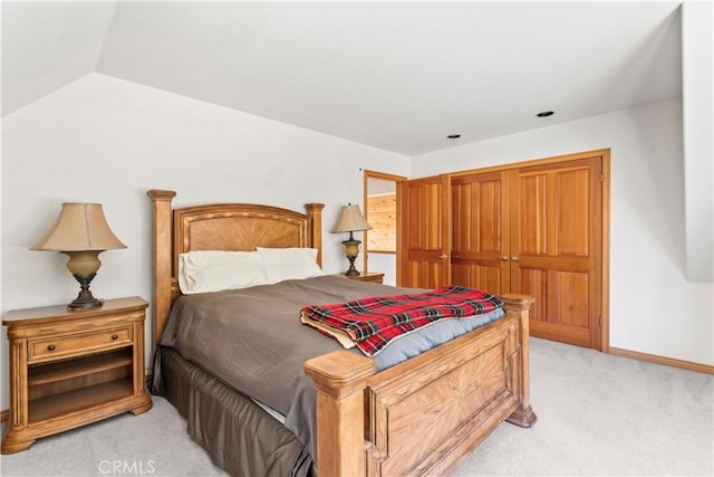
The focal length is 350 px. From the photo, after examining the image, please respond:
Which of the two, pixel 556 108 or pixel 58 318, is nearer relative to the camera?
pixel 58 318

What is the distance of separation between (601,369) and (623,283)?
89 cm

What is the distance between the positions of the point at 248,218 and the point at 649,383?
3576 mm

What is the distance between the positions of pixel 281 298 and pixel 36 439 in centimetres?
152

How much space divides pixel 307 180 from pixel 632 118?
3197 millimetres

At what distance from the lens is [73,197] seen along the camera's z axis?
2.42m

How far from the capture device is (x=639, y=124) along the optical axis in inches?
127

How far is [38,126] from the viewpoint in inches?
90.8

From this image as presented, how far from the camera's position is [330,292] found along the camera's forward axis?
2.55 m

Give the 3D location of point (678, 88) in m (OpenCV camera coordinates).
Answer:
(2.61, -1.21, 2.85)

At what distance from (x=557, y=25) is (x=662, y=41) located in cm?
76

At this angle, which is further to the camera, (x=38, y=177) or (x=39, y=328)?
(x=38, y=177)

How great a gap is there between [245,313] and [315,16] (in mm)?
1655

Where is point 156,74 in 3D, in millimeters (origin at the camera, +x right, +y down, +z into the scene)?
(-1448, -1186, 2539)

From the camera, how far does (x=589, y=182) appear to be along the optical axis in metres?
3.52

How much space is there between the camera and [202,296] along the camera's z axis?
2514mm

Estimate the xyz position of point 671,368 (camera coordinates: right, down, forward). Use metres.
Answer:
(2.71, 1.12, 3.04)

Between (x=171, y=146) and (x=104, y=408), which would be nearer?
(x=104, y=408)

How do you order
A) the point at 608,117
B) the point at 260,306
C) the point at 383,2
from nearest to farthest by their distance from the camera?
1. the point at 383,2
2. the point at 260,306
3. the point at 608,117

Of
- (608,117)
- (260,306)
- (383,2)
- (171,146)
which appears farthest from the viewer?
(608,117)

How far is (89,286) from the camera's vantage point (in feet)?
7.85

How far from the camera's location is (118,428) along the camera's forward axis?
2.12m

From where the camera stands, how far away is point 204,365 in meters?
1.98
